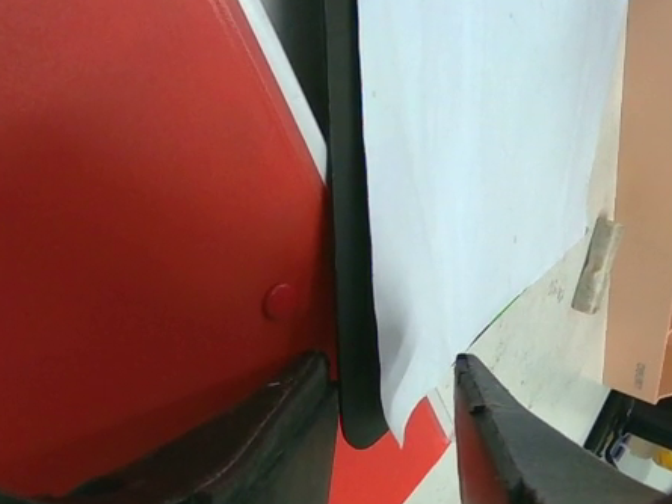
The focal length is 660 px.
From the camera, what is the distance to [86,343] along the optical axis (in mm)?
101

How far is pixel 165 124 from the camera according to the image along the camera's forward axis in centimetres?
10.0

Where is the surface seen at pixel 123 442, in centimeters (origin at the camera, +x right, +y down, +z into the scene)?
(-3.5, 3.2, 11.2)

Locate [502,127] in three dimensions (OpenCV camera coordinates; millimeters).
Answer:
(57, -42, 220)

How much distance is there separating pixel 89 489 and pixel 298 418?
0.04 meters

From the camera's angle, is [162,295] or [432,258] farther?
[432,258]

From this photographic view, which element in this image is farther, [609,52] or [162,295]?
[609,52]

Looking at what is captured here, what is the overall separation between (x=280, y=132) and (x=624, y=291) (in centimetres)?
36.5

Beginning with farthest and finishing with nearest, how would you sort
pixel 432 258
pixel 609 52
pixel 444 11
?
pixel 609 52 → pixel 432 258 → pixel 444 11

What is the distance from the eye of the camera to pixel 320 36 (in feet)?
0.45

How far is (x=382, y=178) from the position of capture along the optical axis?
144mm

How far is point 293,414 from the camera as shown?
106 millimetres

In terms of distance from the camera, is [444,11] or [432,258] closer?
[444,11]

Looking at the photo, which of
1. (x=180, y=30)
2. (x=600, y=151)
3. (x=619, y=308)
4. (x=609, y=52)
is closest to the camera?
(x=180, y=30)

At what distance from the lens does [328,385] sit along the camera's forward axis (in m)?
0.14

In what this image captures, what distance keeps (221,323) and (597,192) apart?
27.3 centimetres

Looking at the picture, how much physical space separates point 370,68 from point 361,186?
0.077 ft

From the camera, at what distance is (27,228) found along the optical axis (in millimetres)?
90

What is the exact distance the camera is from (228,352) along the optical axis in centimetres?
12.5

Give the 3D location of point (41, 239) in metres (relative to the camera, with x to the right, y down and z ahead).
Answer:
(-0.039, -0.002, 0.091)

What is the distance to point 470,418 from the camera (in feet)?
0.33

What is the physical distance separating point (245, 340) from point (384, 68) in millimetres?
62

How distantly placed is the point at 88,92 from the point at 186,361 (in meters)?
0.05
